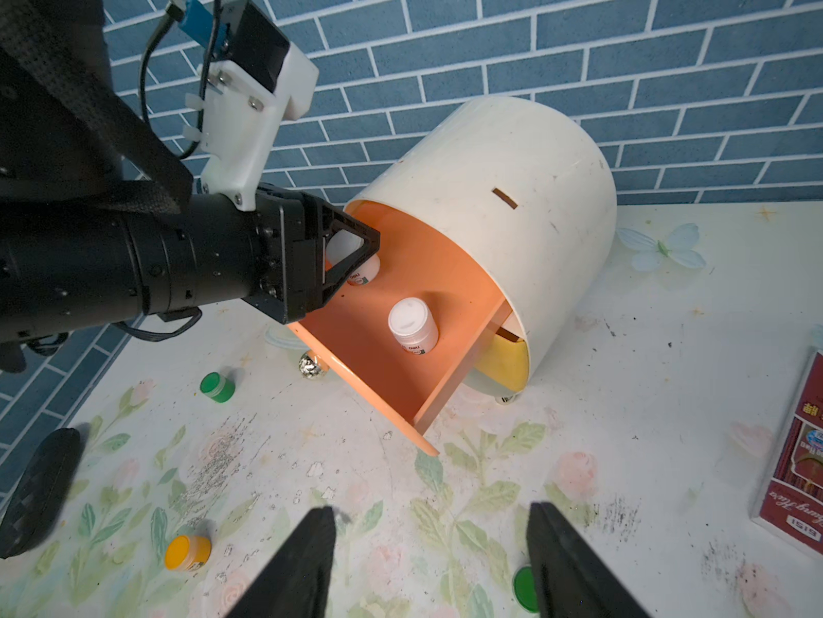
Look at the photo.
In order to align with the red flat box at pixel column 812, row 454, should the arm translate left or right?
right
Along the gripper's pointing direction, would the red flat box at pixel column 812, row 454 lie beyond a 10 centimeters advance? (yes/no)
Yes
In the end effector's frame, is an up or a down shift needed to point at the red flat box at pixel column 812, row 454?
Down
